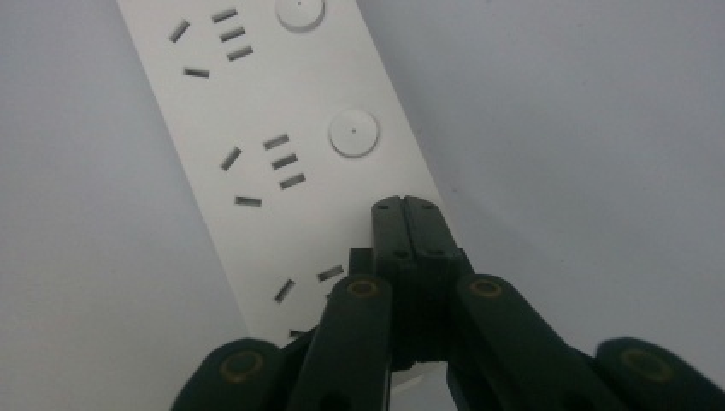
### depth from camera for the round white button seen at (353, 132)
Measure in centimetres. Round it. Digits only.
11

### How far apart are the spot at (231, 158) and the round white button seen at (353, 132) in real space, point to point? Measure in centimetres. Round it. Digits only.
4

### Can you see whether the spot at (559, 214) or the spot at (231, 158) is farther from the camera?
spot at (559, 214)

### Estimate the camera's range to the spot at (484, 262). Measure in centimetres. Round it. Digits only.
14

